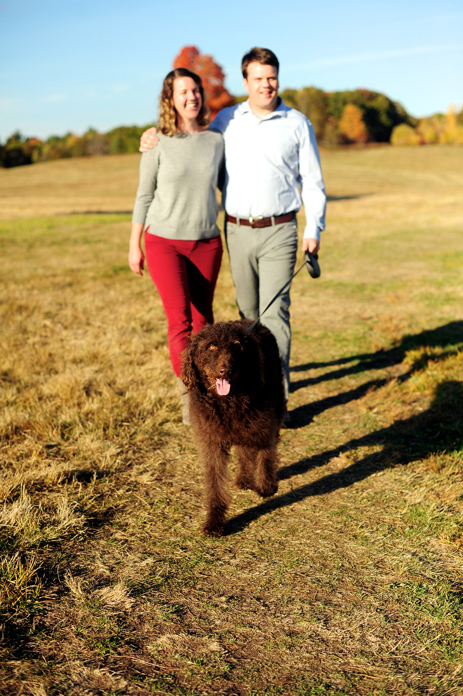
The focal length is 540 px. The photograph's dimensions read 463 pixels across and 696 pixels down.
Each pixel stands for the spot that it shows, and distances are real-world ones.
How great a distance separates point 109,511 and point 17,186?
53.6 meters

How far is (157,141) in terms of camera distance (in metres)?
4.38

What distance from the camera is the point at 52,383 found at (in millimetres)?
5770

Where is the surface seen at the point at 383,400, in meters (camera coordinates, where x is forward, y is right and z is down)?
(5.60, 1.57, 0.54)

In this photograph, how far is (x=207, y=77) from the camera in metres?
48.7

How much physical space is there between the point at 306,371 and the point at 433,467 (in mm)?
2515

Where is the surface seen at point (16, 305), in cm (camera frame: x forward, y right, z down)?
(930, -370, -73)

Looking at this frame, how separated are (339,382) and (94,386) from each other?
2721 millimetres

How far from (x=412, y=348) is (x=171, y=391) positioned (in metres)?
3.47

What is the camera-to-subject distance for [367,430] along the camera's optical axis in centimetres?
495

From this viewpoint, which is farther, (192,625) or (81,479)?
(81,479)

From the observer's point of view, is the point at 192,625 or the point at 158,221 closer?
the point at 192,625

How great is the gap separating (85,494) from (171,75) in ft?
10.7

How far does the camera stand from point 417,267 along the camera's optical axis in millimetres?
13117

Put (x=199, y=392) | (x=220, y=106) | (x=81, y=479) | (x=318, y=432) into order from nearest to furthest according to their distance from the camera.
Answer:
(x=199, y=392), (x=81, y=479), (x=318, y=432), (x=220, y=106)

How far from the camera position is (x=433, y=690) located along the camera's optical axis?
7.25 ft

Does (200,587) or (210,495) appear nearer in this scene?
(200,587)

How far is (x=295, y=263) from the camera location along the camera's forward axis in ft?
15.0

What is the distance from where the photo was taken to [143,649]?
2.46 metres

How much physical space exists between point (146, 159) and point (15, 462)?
261cm

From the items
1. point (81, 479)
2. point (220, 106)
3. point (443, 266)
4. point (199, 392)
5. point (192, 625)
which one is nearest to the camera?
point (192, 625)

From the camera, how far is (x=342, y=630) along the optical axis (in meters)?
2.58

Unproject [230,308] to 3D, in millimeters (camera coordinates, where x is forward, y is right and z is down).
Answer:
(9148, -13, -661)
